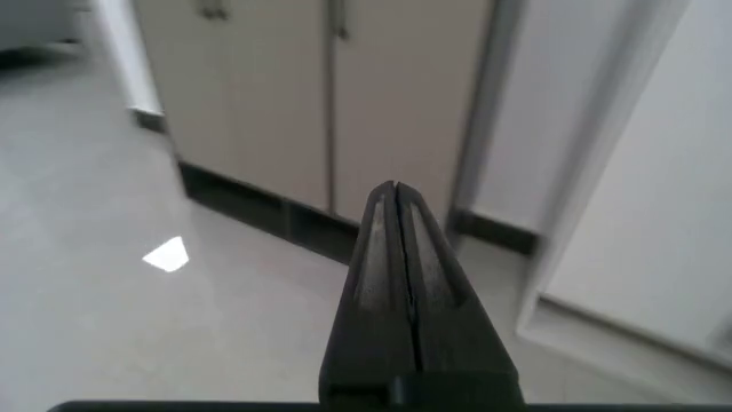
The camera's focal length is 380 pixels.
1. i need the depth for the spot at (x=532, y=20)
about 64.9 cm
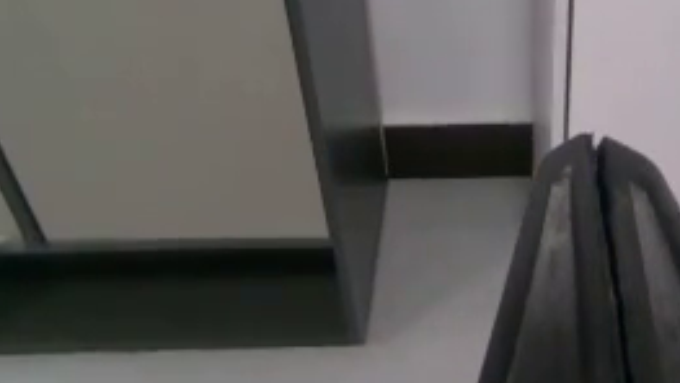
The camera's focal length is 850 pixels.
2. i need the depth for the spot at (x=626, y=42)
about 54.3 cm
